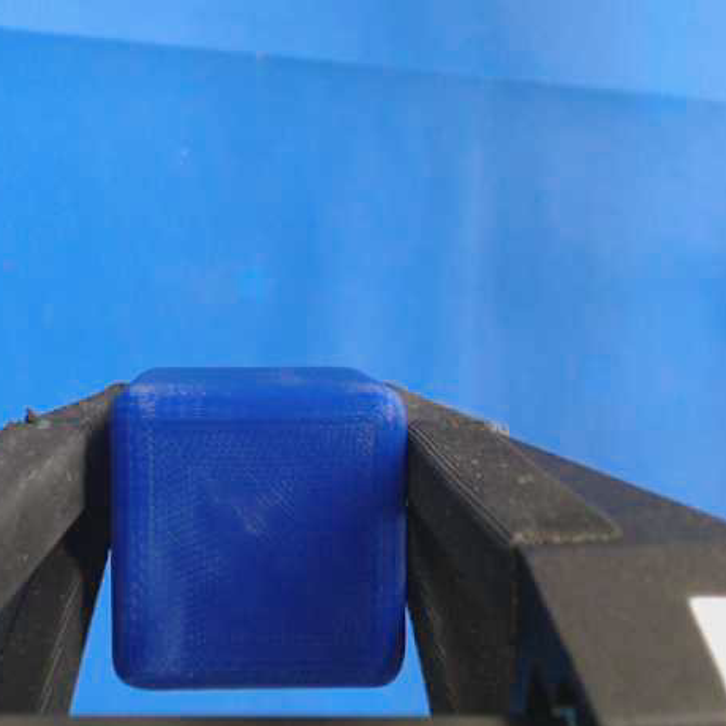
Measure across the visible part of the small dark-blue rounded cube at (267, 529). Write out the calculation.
Real span ≈ 3.7 cm
Edge pixels: (113, 529), (405, 529)
Span in the image = 405 - 113 = 292 px
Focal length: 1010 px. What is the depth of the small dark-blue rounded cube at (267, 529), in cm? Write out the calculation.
Depth = focal length * real span / span in the image = 1010 * 3.7 / 292 = 12.8 cm
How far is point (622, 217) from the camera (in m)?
0.383
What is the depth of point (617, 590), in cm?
8.7
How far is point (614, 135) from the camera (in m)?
0.382
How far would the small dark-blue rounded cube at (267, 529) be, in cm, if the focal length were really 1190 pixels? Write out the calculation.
Depth = focal length * real span / span in the image = 1190 * 3.7 / 292 = 15.1 cm
